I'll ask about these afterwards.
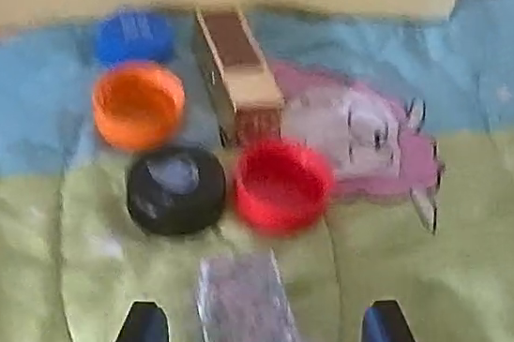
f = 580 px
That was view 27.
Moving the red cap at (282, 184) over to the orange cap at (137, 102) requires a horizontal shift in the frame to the left.
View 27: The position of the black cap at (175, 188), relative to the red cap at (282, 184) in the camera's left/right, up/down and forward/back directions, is 3.1 centimeters to the left, 0.1 centimeters down and 2.1 centimeters back.
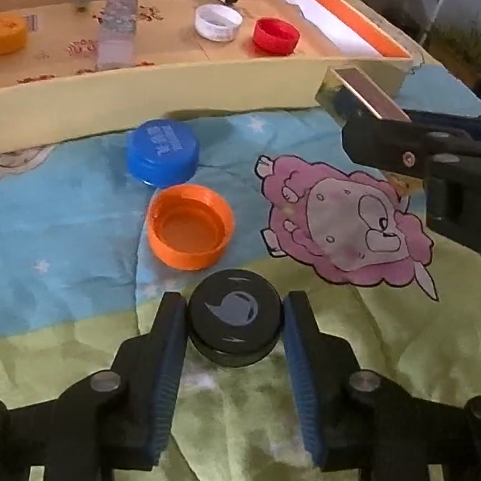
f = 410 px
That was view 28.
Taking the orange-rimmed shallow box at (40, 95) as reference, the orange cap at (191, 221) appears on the right side in the photo.
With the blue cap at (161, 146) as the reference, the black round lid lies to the right in the picture.
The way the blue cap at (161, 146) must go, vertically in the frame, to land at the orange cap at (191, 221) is down.
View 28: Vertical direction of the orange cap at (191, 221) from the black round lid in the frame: up
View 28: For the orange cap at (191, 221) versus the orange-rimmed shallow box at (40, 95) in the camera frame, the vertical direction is down.
